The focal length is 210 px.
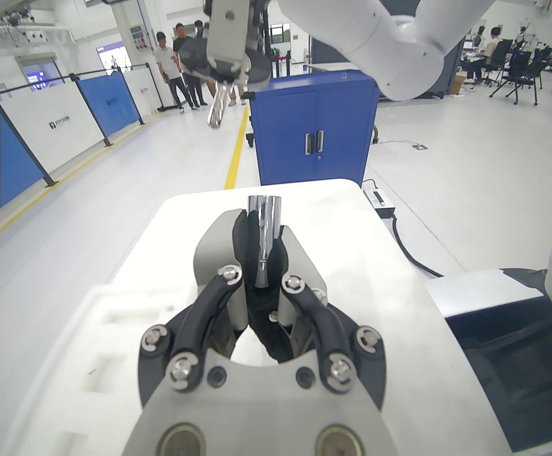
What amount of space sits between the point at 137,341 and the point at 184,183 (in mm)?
1976

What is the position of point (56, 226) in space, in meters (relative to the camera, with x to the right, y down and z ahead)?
(-1.854, -0.040, 1.730)

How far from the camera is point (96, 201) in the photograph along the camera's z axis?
199.3cm

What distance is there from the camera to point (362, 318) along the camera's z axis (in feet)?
1.029

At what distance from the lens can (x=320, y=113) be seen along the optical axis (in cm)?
97.9

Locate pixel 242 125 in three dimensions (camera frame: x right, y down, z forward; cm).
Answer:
(-35.6, -172.0, 332.0)

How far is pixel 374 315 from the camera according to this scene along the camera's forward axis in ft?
1.033

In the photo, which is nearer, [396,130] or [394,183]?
[394,183]

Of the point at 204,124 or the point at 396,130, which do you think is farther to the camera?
the point at 204,124

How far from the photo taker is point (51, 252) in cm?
145.9

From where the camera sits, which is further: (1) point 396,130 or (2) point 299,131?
(1) point 396,130

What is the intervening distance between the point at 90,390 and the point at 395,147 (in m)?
2.816

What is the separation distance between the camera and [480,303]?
20.25 inches

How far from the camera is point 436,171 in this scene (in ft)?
5.725

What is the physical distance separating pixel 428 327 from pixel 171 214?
629 millimetres

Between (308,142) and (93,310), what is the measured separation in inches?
42.56

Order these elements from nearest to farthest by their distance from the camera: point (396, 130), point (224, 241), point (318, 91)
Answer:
point (224, 241), point (318, 91), point (396, 130)

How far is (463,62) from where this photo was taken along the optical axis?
141.62 inches

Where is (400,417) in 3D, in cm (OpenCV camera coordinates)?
(15.7, 21.4, 21.8)

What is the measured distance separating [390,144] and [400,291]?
8.367ft

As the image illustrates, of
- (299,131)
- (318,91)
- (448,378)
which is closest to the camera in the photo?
(448,378)

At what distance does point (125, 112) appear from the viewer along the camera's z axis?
3.918 metres

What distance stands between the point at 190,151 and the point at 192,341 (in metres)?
3.021
